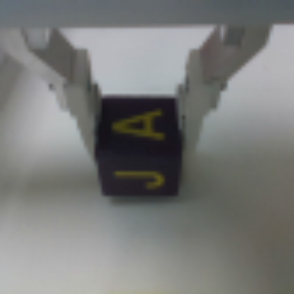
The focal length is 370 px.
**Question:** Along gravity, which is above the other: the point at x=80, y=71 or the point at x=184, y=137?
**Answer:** point at x=80, y=71

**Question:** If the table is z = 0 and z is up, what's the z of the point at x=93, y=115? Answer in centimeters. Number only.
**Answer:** 4.1

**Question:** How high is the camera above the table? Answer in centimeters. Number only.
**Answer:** 15.4

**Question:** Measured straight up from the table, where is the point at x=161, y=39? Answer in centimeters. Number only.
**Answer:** 0.0

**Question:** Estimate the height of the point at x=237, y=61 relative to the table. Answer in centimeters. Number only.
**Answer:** 7.0

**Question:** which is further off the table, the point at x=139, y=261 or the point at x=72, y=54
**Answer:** point at x=72, y=54

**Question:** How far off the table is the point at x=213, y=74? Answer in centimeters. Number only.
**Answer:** 6.4

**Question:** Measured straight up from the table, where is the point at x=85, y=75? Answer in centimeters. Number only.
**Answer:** 6.2

